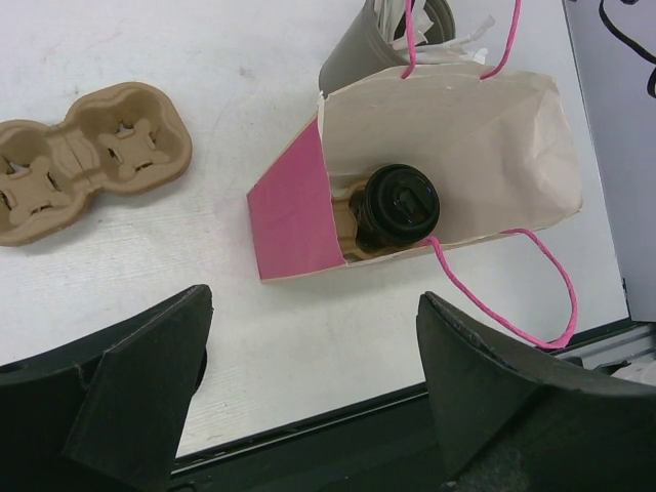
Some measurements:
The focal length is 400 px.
Question: I'd like to know which is nearer the camera: point x=198, y=35 or point x=525, y=365.
Answer: point x=525, y=365

Question: Tell me how far into the scene point x=250, y=382 sits, measured from the camera. Give it in centimeters.
Answer: 47

Question: How far away does point x=215, y=201 sit from the point where this was shot (centimeters)?
Answer: 48

Question: Which has the lower depth value, point x=597, y=355 or point x=58, y=52?
Answer: point x=58, y=52

Question: How far does the camera sit from point x=358, y=270 (centimeters)?
Answer: 54

Question: Roughly how far is point x=215, y=201 from point x=198, y=35 in the actual scene (centimeters)?
Answer: 21

